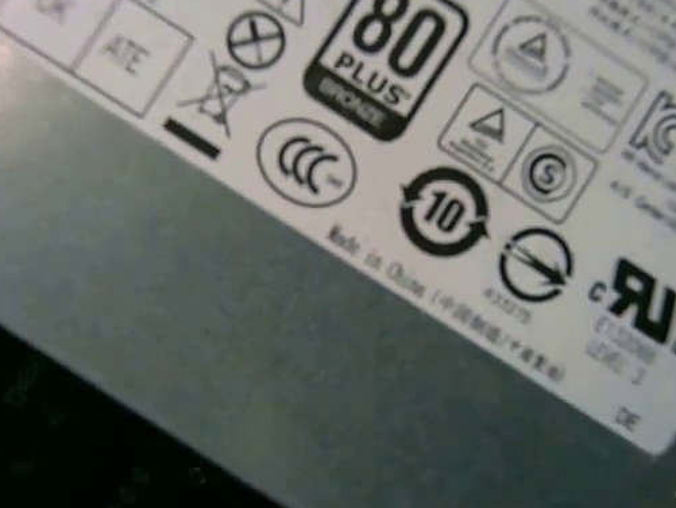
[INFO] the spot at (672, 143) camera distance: 0.042 m
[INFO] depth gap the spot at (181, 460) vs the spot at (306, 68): 0.139 m
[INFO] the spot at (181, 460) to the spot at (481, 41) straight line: 0.176 m
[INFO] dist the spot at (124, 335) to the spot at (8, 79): 0.022 m
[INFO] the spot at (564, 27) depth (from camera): 0.041 m
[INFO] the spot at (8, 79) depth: 0.041 m
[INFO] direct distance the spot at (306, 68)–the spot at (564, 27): 0.021 m
